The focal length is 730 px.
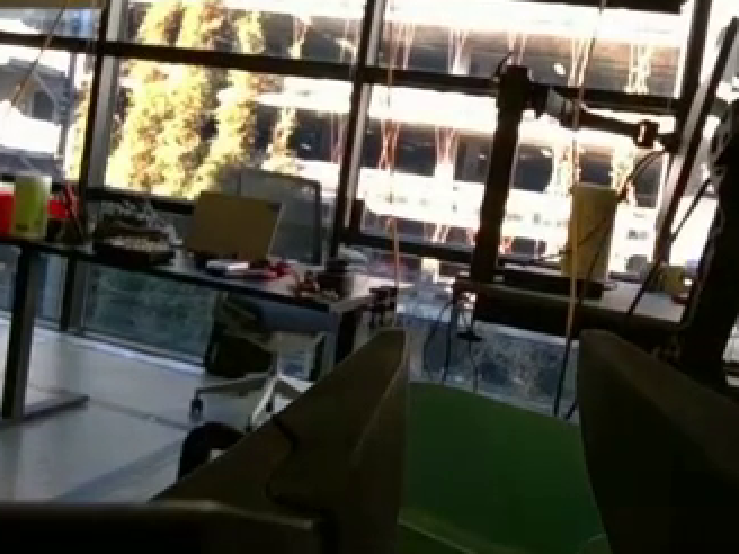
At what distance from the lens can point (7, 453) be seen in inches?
104.82

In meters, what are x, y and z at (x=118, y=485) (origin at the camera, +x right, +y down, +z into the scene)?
(-0.832, 0.691, 2.537)

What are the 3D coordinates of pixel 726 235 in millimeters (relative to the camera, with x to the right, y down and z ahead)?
(302, -35, 595)

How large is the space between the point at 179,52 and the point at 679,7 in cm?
232.4

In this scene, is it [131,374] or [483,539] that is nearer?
[483,539]

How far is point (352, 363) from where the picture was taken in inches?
3.57

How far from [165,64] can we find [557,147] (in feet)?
6.420

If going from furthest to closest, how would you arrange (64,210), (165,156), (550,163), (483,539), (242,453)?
(165,156) > (550,163) > (64,210) > (483,539) > (242,453)

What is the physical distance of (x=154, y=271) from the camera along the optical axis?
2257mm

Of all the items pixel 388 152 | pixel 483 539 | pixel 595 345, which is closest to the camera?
pixel 595 345

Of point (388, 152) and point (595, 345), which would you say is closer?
point (595, 345)

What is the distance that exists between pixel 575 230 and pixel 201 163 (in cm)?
240.7

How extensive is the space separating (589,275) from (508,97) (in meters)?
0.456

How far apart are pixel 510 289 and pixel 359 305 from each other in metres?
1.000

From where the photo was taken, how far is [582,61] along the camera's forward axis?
3060 millimetres

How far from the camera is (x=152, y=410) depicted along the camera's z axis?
10.598ft

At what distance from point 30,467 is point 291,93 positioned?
190.4cm

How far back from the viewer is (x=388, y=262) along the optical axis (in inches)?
133.65

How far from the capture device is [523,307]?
1.243m

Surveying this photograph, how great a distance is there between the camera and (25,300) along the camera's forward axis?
2845 mm

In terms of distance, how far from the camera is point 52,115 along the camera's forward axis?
3796 millimetres

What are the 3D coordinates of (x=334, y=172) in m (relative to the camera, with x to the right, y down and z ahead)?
(-0.158, -0.493, 3.421)
